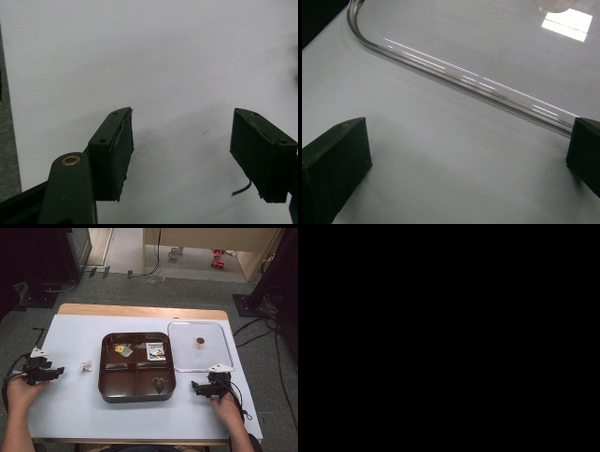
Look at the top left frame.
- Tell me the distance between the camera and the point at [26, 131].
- Approximately 130 millimetres.
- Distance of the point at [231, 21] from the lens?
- Roughly 148 millimetres.
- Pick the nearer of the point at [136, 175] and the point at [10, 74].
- The point at [136, 175], it seems.
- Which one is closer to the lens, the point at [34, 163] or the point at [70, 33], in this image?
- The point at [34, 163] is closer.
